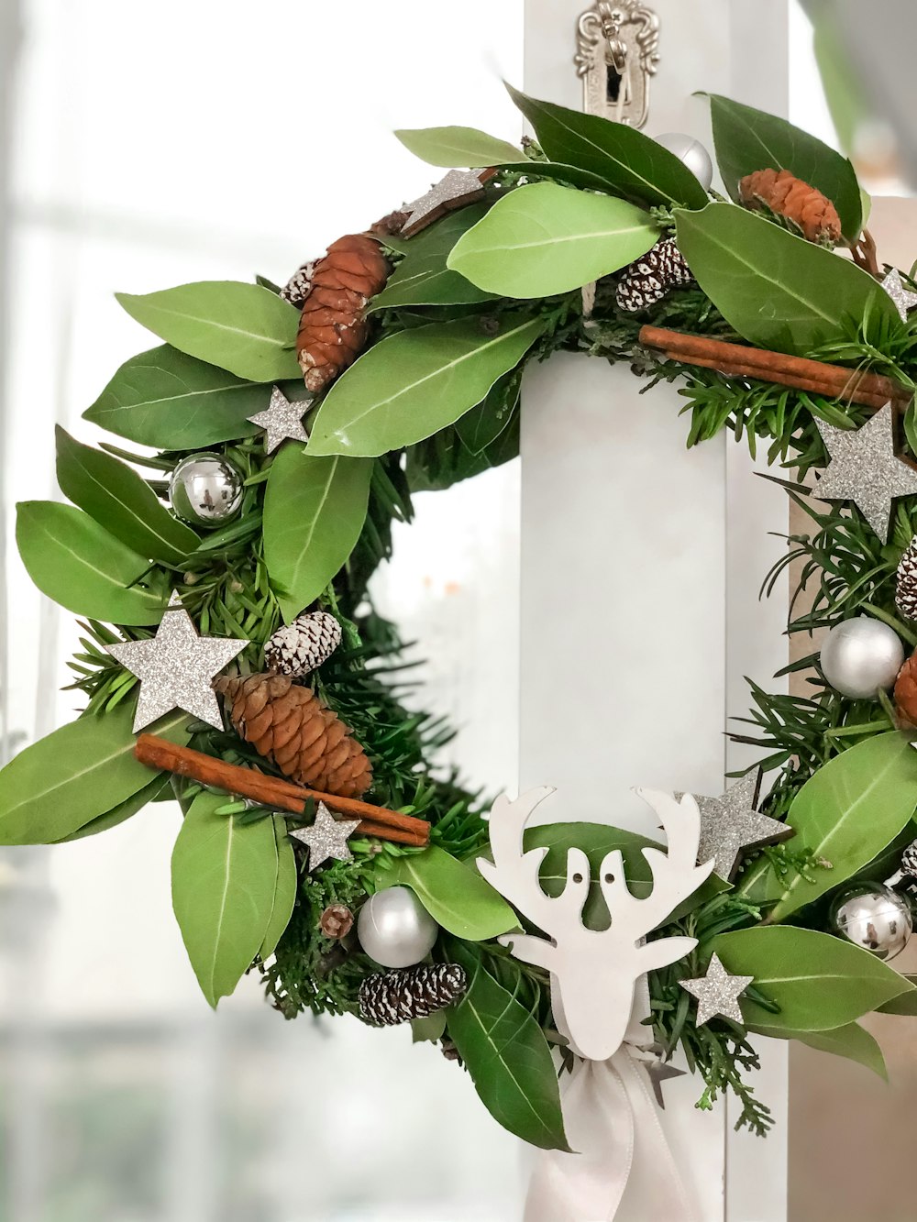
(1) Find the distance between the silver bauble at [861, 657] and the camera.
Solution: 47.9 centimetres
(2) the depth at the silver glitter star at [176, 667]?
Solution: 50.2 centimetres
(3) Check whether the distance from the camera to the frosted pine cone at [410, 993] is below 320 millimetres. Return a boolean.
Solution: false
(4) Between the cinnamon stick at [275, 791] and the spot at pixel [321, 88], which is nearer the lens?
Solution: the cinnamon stick at [275, 791]
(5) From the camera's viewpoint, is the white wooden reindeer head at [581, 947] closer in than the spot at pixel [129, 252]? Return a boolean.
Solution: true
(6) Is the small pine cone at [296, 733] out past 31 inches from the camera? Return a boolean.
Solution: false
